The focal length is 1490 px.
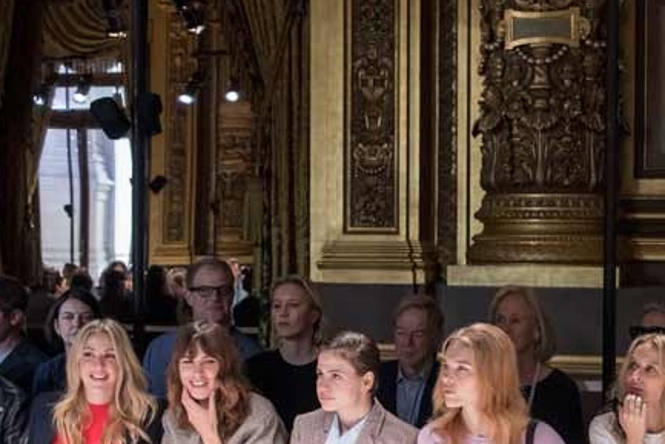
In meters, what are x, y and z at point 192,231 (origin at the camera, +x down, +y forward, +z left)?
(0.12, 18.07, 1.66)

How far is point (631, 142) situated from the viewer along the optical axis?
799cm

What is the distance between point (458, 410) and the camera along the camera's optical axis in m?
4.18

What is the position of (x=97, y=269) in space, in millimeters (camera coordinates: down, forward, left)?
(618, 19417, 2993)

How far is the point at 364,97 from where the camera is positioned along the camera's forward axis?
8.51 m

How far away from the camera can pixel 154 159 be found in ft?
61.3

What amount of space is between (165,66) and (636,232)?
10695 millimetres

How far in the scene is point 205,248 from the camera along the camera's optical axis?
58.8 feet

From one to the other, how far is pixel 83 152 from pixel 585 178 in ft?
40.9

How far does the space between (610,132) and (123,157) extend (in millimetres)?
15387

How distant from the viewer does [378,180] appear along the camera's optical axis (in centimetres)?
845

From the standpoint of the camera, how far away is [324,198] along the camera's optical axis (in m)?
8.58

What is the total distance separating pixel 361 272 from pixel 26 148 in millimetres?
3684

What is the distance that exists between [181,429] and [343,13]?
435 cm

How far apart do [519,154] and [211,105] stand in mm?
10786

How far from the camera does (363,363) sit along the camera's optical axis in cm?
433

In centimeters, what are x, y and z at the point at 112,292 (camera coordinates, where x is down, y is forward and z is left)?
(64, 1349, 195)

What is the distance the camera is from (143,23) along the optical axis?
238 inches
